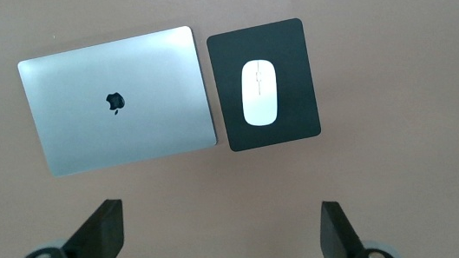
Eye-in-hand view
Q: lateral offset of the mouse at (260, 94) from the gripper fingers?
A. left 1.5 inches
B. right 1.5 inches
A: B
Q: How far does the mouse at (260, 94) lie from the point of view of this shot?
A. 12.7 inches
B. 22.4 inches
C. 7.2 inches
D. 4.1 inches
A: B
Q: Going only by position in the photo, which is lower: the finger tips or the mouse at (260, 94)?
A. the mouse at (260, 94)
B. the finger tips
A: B
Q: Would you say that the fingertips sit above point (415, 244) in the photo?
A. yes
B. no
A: A
